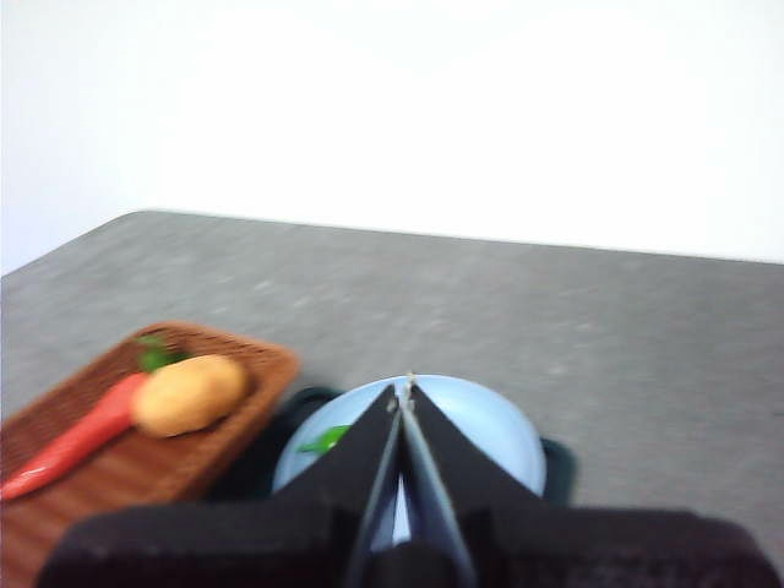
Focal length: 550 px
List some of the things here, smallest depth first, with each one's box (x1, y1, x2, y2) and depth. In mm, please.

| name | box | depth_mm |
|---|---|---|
| black tray | [203, 387, 577, 505] | 461 |
| brown tray | [0, 322, 299, 588] | 466 |
| light blue plate | [273, 375, 546, 496] | 469 |
| yellow potato | [131, 355, 247, 437] | 469 |
| red chili pepper | [0, 372, 149, 501] | 486 |
| green vegetable | [136, 336, 189, 372] | 549 |

